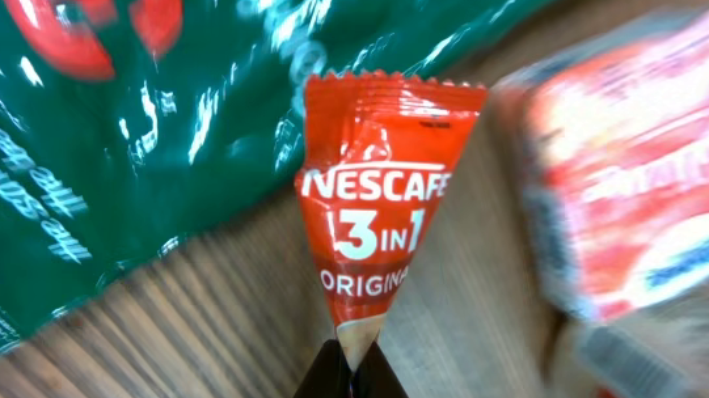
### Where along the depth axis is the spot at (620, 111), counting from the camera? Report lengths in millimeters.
98 mm

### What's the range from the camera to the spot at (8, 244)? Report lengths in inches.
3.4 in

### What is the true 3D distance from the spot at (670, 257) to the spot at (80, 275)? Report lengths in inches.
5.8 in

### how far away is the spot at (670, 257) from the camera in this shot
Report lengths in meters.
0.113 m

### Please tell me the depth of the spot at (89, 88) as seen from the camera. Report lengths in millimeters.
83 mm

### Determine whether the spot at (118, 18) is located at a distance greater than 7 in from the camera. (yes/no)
No

